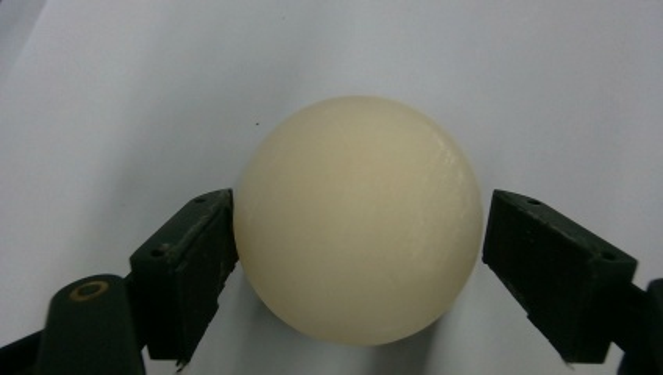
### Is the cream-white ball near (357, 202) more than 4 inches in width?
No.

